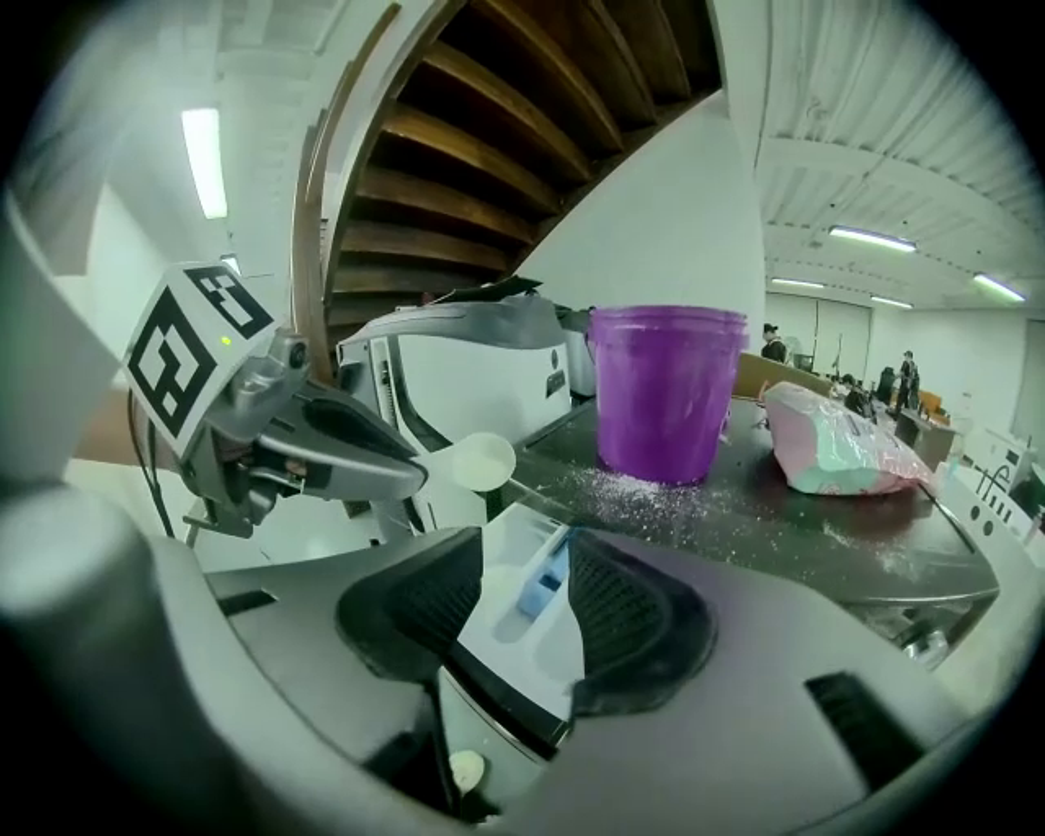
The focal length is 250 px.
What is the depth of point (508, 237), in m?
1.39
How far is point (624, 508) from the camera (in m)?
0.20
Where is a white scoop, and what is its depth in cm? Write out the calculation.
Location: (480, 462)
Endpoints: (444, 478), (513, 449)
Size in pixels = sqrt((513 - 444)^2 + (478 - 449)^2) = 75 px
True size ≈ 5.6 cm
Depth = focal length * true size / size in pixels = 250 * 5.6 / 75 = 18.7 cm
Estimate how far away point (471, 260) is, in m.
1.44
